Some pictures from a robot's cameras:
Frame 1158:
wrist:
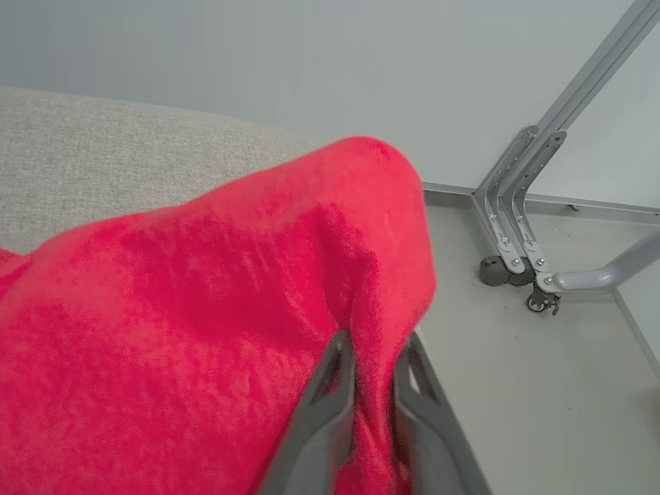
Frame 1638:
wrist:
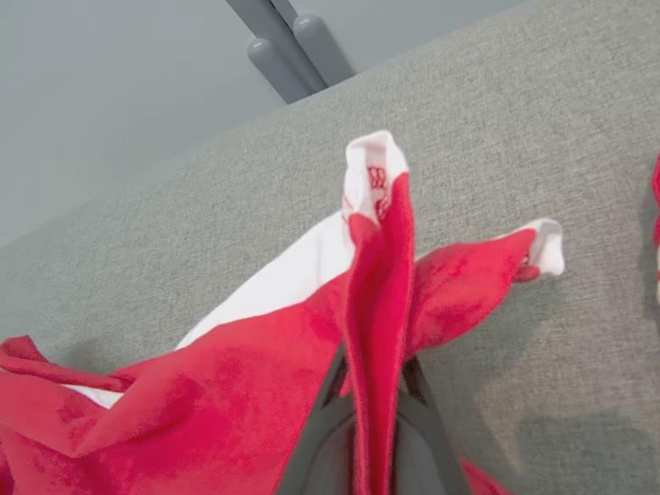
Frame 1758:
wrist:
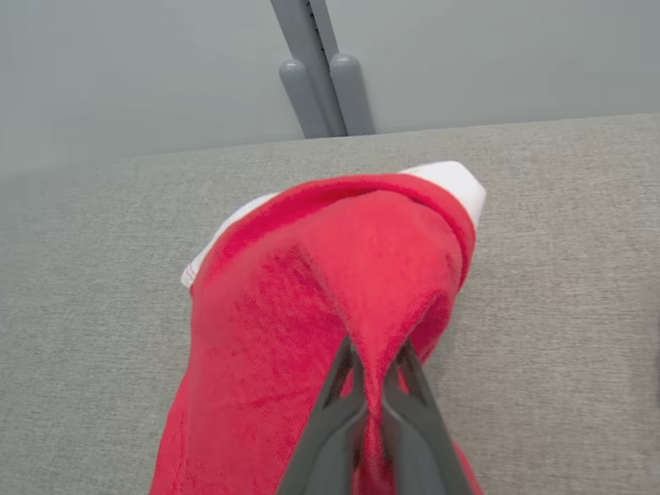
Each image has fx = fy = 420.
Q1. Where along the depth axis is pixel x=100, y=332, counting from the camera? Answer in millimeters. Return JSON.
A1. {"value_mm": 263}

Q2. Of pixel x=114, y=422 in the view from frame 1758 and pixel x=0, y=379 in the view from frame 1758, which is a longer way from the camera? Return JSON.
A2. {"value": "pixel x=0, y=379 in the view from frame 1758"}

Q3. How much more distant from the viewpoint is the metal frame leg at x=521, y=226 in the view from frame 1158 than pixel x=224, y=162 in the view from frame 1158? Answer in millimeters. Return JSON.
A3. {"value_mm": 571}

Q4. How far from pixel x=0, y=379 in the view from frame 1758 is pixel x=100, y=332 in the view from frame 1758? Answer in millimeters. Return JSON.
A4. {"value_mm": 73}

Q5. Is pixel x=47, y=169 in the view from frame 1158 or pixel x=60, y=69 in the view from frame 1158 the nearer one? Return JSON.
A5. {"value": "pixel x=47, y=169 in the view from frame 1158"}

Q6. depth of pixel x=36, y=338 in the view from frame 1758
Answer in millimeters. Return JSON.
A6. {"value_mm": 276}

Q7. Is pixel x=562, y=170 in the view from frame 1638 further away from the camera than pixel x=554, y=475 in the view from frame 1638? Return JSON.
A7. {"value": true}

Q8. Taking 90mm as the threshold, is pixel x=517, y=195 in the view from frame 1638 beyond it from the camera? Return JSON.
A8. {"value": true}

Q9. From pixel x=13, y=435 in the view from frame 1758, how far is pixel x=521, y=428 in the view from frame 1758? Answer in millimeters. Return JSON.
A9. {"value_mm": 269}

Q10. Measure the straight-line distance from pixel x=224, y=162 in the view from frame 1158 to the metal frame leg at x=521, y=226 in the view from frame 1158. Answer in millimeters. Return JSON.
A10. {"value_mm": 730}

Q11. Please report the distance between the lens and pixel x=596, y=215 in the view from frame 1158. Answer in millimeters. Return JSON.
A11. {"value_mm": 1031}

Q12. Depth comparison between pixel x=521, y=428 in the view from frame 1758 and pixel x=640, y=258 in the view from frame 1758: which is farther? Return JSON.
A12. {"value": "pixel x=640, y=258 in the view from frame 1758"}

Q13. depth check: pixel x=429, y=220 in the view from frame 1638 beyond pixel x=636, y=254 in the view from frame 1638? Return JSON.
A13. {"value": true}

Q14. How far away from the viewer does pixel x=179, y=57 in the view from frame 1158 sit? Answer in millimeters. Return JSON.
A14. {"value_mm": 582}

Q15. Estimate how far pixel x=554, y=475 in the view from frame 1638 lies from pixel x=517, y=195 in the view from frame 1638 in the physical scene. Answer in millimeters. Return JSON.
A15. {"value_mm": 104}

